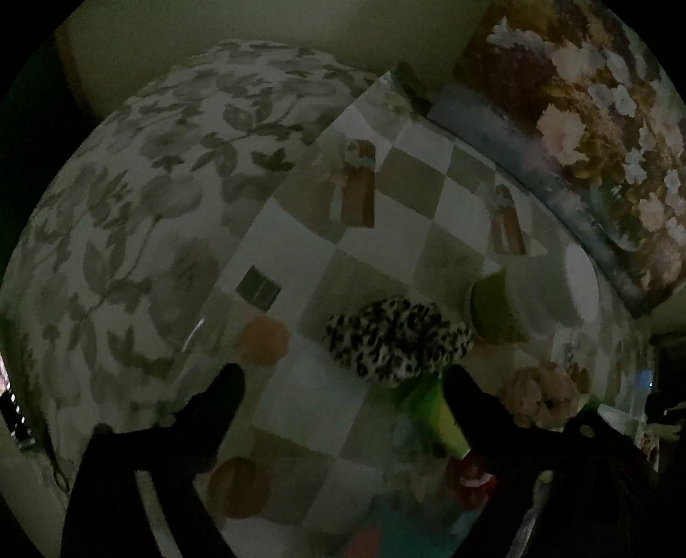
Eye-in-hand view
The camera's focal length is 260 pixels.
Question: If I'm looking through this camera, how far away is point column 549, row 410? Roughly is fine.
Answer: approximately 0.15 m

Question: What's the depth to the jar at column 500, row 307? Roughly is fine.
Answer: approximately 0.15 m

Question: Give an estimate of the distance between the scrunchie at column 397, row 339 and the jar at column 500, row 307. Roughly is fine.
Answer: approximately 0.08 m

Question: Looking at this photo, is point column 305, row 123 farther from the camera than the scrunchie at column 397, row 339? Yes or no?
Answer: yes

Question: Depth of point column 430, row 133 from the viewer? Roughly is fine.
Answer: approximately 0.25 m

